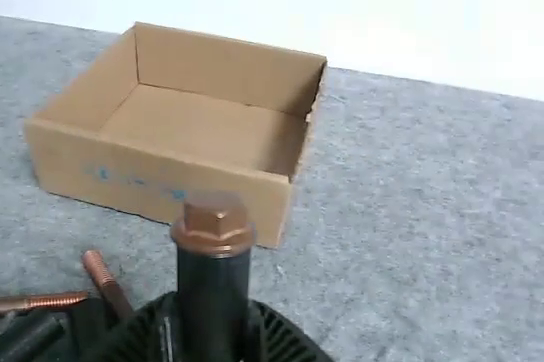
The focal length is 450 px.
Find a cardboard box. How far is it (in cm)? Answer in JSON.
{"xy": [176, 112], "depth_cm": 35.2}
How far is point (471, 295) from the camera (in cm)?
24.8
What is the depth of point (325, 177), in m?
0.312
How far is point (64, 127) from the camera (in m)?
0.243
